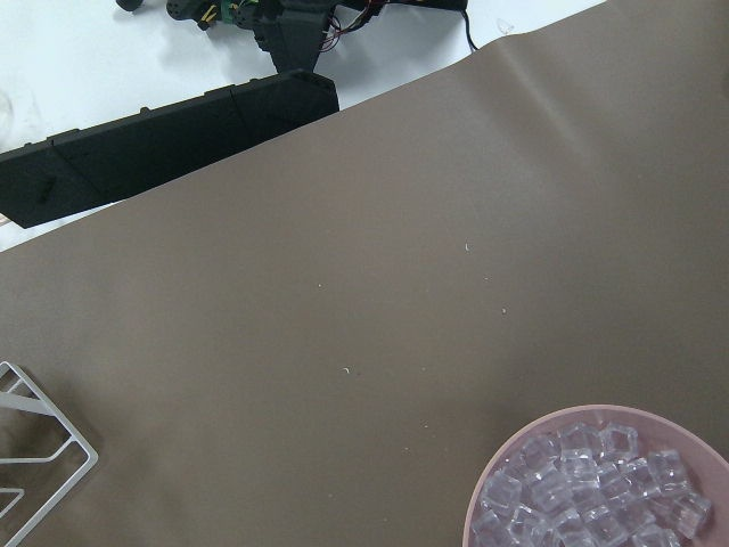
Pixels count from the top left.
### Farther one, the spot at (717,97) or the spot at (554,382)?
the spot at (717,97)

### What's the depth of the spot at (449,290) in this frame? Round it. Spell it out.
fifty centimetres

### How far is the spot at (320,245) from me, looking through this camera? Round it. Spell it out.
fifty-two centimetres

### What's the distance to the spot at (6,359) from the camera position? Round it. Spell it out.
fifty centimetres

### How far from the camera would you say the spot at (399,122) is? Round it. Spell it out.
fifty-seven centimetres

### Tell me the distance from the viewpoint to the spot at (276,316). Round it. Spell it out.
fifty centimetres

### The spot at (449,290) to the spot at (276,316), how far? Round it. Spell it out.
seventeen centimetres

